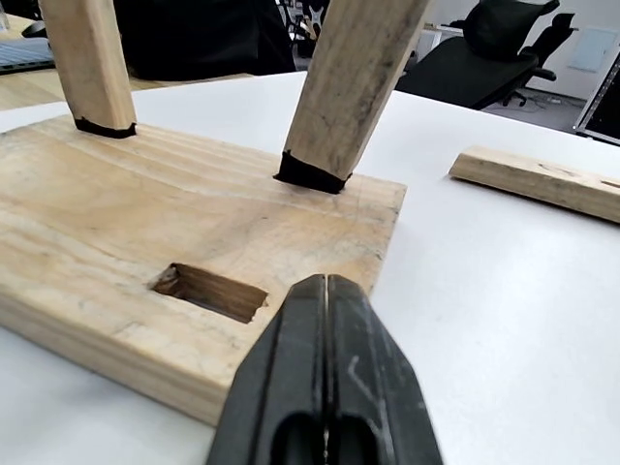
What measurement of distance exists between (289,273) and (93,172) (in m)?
0.12

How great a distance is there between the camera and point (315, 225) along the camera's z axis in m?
0.13

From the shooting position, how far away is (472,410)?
97 millimetres

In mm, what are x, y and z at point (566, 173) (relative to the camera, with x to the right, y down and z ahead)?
(190, -62, 225)

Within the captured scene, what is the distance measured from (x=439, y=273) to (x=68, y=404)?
152 mm

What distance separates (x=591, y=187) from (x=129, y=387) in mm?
292

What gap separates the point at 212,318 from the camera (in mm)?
89

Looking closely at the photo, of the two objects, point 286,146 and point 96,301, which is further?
point 286,146

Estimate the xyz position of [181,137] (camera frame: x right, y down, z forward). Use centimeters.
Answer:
(-8.8, -7.6, 19.1)

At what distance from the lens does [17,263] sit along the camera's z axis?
0.309 feet

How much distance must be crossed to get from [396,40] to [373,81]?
0.72 inches

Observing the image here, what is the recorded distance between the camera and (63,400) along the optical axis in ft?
0.29

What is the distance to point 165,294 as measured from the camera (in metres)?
0.10

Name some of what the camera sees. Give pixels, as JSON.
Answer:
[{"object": "table stand black office chairs", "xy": [483, 57]}]

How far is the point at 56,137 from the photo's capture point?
17.0 cm

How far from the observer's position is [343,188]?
162 mm

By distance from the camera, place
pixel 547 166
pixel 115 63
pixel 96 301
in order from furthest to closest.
pixel 547 166 → pixel 115 63 → pixel 96 301

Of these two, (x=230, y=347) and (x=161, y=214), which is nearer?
(x=230, y=347)
